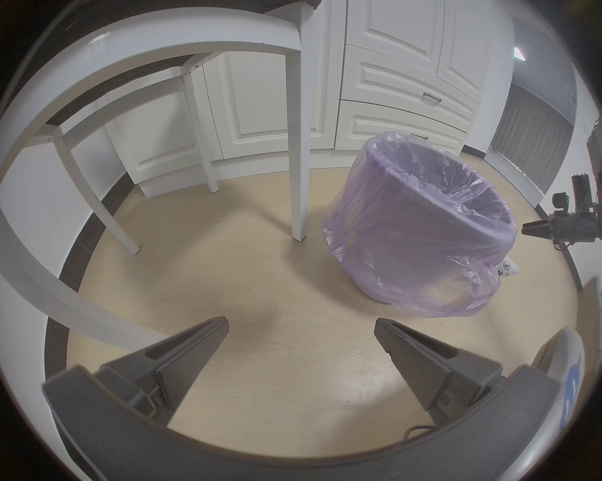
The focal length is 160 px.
Input: Calculate the distance from the surface at <281, 248> to the surface at <163, 244>. (Unit: centimetres) Round it.
Output: about 34 cm
Input: which is nearer, the surface at <163, 244> or the surface at <399, 213>
Output: the surface at <399, 213>
Input: Which is farther from the spot the photo was taken from, the surface at <312, 271> or the surface at <336, 348>?
Output: the surface at <312, 271>
Input: Please determine whether the surface at <281, 248> is closer to the camera than the surface at <233, 347>. True or false?
Output: false
Input: Is distance camera to the surface at <212, 295> smaller than 45 cm? True or false?
Output: true
